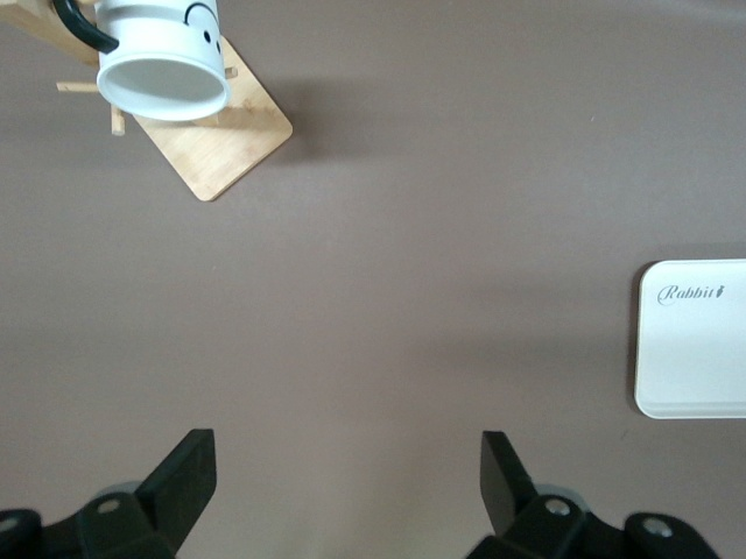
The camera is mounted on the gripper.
### How far must the fingertips go to be at the cup seen at (138, 70) in cm? A rough figure will do. Answer in JSON.
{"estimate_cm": 32}

### How far must the fingertips go to be at the handle seen at (82, 28) in cm? A rough figure will do. Answer in JSON.
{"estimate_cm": 33}

